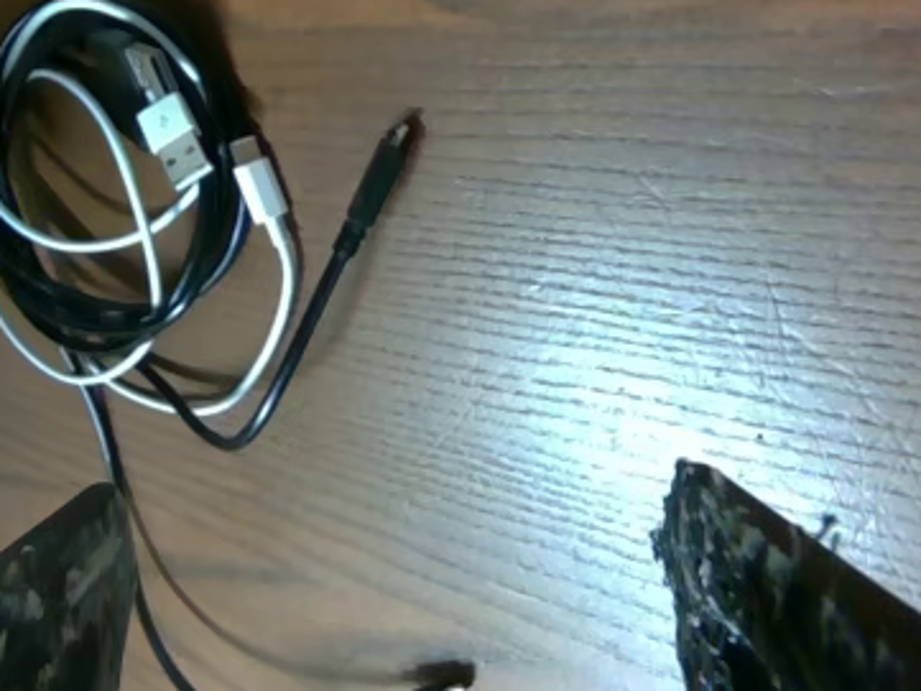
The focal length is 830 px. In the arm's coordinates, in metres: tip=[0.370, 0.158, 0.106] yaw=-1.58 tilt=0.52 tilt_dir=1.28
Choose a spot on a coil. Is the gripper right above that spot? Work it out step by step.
Coil: at (105, 212)
Going straight down, the gripper lands at: (621, 285)
Offset right in the image: about -0.168 m
Offset up in the image: about -0.003 m
Image right, in the arm's axes = (cos(yaw), sin(yaw)) = (cos(-1.58), sin(-1.58)) = (-0.009, -1.000)
Image up, in the arm's axes = (-sin(yaw), cos(yaw)) = (1.000, -0.009)
Move = offset right * image right + offset up * image up = -0.168 * (-0.009, -1.000) + (-0.003) * (1.000, -0.009) = (-0.001, 0.168) m
New position = tip + move = (0.370, 0.158) + (-0.001, 0.168) = (0.369, 0.326) m
Distance to move = sqrt((-0.001)^2 + 0.168^2) = 0.168 m
Lined up (within 0.02 m)? 0.168 >= 0.02, so no
